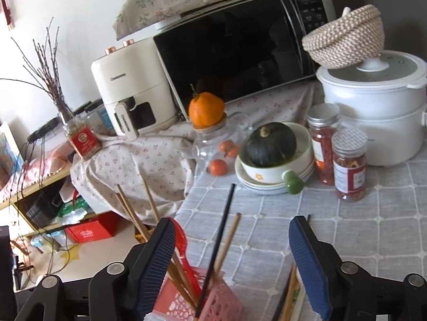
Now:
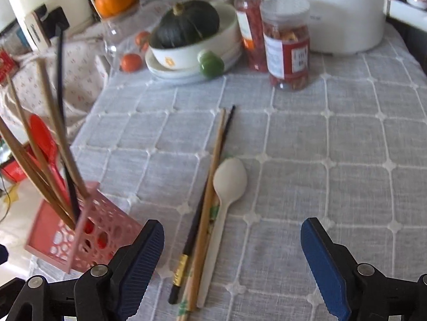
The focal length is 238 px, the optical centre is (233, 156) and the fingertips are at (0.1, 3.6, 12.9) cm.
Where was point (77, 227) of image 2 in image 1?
[208, 300]
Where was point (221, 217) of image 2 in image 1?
[301, 297]
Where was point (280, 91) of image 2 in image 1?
[344, 202]
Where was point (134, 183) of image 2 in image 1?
[230, 271]
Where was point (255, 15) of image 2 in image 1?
[327, 144]
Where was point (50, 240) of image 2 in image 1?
[167, 307]
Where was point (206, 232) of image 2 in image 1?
[290, 308]
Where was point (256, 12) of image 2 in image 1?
[327, 142]
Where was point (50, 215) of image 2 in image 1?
[171, 290]
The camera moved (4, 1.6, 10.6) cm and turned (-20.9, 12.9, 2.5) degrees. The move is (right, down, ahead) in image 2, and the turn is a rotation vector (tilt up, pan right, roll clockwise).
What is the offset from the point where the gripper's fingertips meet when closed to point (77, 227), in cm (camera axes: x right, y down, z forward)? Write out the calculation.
Match in image 1: (208, 300)
Lens distortion: too large to triangulate
Depth ≈ 14.3 cm
Right of the camera ≈ -11.5 cm
Down from the camera ≈ 5.2 cm
Offset = (right, down, depth) - fingertips = (-11.5, 5.2, 14.3) - (0.1, 3.6, 12.9) = (-11.6, 1.6, 1.4) cm
Between the fingers? no
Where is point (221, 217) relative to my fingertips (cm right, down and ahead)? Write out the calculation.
Match in image 1: (301, 297)
Lens distortion: too large to triangulate
Depth ≈ 23.5 cm
Right of the camera ≈ -1.2 cm
Down from the camera ≈ 6.2 cm
Offset = (right, down, depth) - fingertips = (-1.2, 6.2, 23.5) - (0.1, 3.6, 12.9) = (-1.3, 2.6, 10.6) cm
Between the fingers? no
